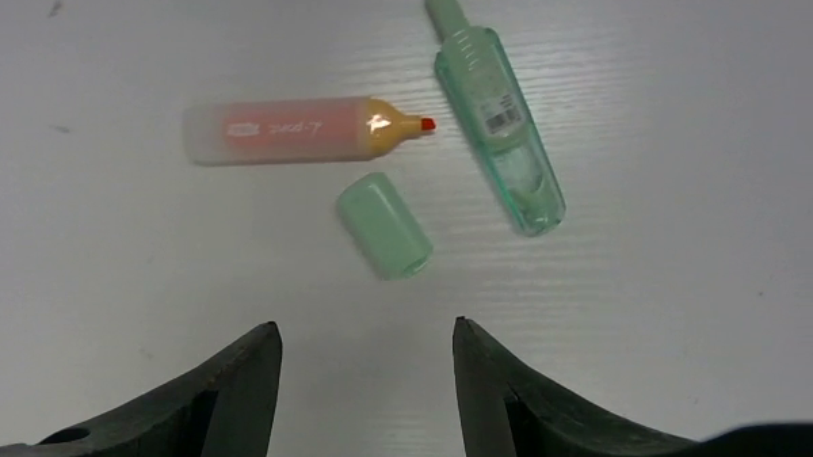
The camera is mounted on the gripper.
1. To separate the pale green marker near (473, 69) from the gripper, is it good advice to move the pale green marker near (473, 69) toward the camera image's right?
yes
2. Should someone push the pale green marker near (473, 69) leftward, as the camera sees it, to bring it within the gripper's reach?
yes
